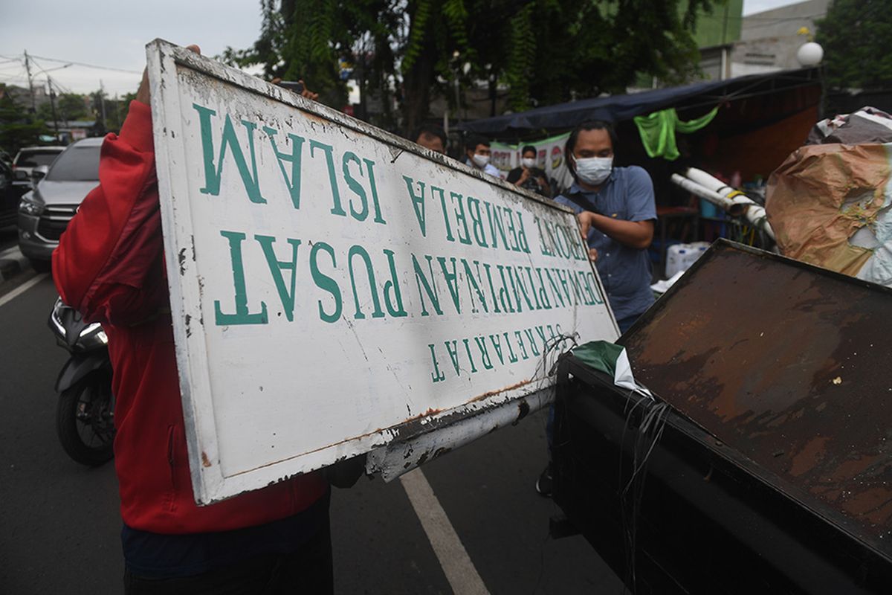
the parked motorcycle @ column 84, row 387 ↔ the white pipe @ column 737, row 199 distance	11.3 feet
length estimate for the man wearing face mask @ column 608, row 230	5.3 feet
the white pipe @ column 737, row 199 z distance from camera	10.8 feet
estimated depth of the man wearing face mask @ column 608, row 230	8.4 feet
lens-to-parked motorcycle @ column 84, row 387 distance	10.1 feet
